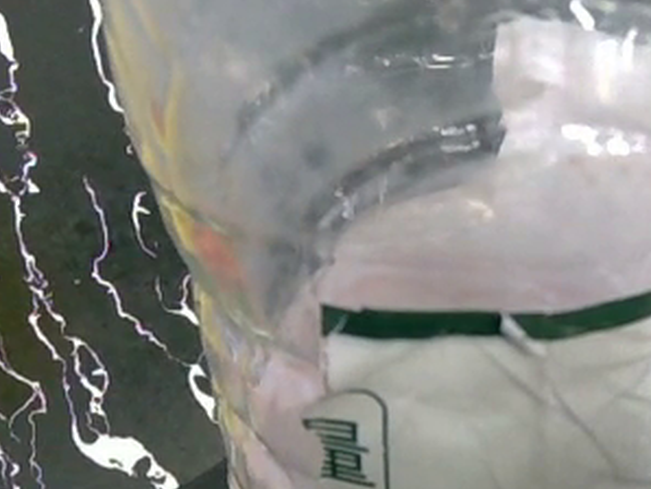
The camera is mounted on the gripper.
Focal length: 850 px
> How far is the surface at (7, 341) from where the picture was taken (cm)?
38.5
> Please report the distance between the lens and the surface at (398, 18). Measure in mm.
72
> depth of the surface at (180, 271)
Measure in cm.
37.3
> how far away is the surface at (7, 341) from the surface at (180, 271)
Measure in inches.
3.2
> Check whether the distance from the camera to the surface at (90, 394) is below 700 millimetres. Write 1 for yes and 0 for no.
1
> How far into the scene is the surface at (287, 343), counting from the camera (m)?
0.075
